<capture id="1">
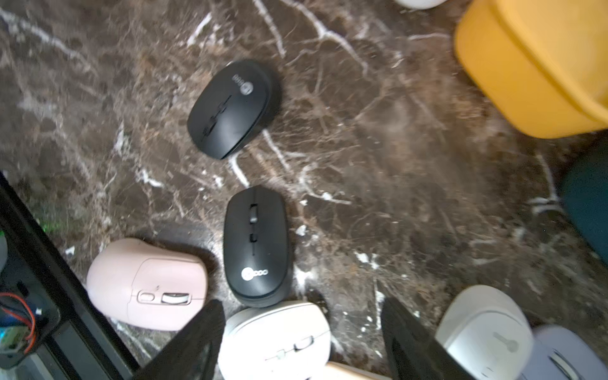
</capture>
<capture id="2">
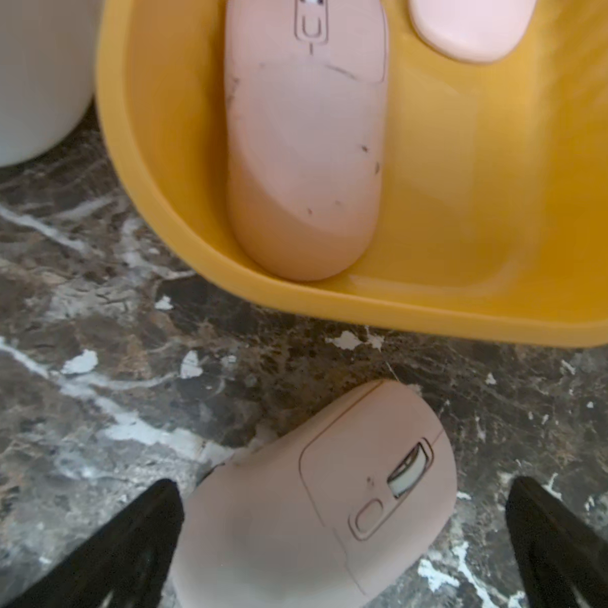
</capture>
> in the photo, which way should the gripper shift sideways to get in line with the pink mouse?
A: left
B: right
B
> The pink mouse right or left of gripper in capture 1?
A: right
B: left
B
